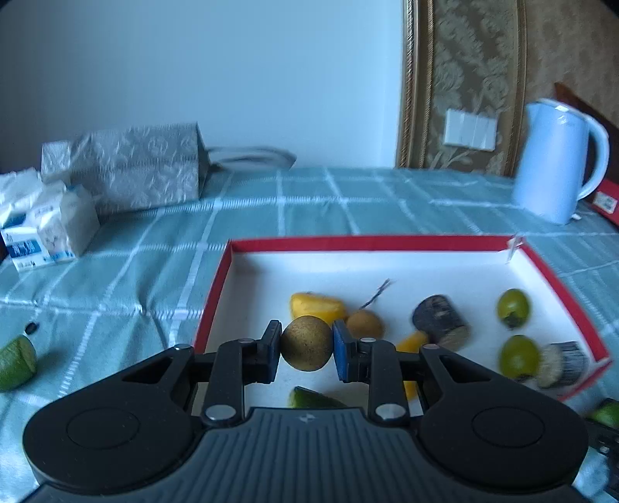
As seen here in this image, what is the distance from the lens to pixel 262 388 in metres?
0.170

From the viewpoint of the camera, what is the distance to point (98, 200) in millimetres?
350

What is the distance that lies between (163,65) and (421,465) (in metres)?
0.748

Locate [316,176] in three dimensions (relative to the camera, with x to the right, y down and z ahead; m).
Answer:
(0.017, -0.144, 0.500)

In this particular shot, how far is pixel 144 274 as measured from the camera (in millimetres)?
264

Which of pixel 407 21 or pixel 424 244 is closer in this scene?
pixel 424 244

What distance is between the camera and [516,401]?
0.174 ft

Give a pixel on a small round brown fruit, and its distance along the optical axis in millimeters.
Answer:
(306, 343), 131 millimeters

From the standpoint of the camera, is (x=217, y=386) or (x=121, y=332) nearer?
(x=217, y=386)

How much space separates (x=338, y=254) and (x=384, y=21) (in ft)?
1.966

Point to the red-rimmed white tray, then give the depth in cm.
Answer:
(368,243), 26.6 cm

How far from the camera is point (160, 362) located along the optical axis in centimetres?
8.2

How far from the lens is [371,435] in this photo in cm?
5.2

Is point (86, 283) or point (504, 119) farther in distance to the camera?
point (504, 119)

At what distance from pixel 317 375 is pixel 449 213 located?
0.333 m

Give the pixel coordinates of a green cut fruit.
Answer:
(16, 362)

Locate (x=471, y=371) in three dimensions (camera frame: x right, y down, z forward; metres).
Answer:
(0.051, 0.035, 0.075)

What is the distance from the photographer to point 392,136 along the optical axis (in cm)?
61.7

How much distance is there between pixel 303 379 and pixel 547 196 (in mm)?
545

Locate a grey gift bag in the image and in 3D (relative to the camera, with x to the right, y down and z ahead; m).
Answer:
(139, 170), at (-0.250, -0.131, 0.368)

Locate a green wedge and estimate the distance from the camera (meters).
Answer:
[310,399], 0.134 meters

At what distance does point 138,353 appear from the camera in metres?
0.183
